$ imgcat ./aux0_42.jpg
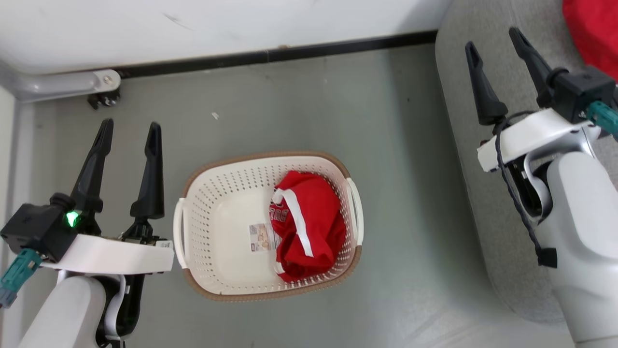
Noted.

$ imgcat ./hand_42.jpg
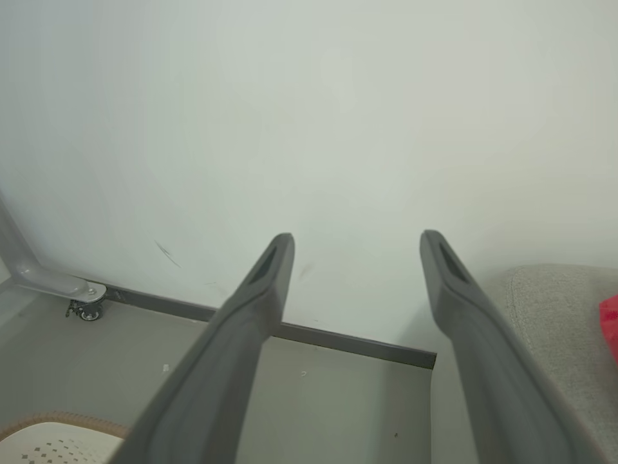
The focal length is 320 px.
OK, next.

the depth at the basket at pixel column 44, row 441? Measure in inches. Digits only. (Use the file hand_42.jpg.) 16.3
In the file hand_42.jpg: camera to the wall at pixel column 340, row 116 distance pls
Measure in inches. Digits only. 14.7
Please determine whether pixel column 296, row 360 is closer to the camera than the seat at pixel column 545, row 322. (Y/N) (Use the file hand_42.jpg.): N
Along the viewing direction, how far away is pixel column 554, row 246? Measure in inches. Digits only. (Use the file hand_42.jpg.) 14.9
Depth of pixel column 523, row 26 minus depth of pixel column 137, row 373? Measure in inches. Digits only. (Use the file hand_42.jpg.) -13.7
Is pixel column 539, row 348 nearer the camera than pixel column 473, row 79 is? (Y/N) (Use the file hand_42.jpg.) Y
